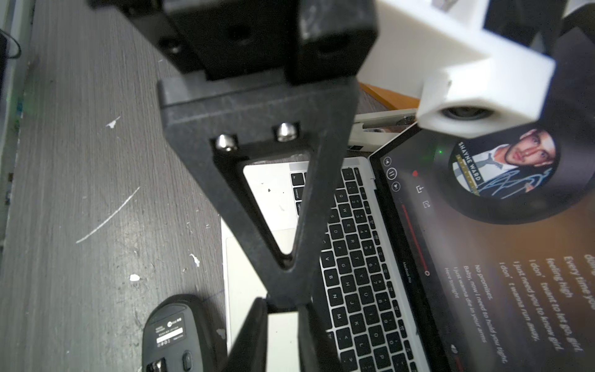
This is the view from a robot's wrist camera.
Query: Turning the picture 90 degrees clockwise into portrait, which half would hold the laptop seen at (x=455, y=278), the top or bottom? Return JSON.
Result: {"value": "bottom"}
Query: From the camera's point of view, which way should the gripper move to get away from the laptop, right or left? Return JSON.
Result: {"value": "left"}
